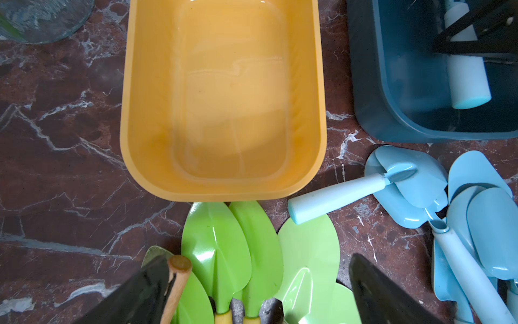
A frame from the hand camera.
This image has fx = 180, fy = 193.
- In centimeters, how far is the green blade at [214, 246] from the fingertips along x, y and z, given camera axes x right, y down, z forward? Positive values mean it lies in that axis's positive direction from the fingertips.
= [-4.5, 3.3, 9.3]
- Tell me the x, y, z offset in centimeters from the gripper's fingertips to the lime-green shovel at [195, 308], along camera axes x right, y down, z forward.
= [-6.1, 8.4, 8.1]
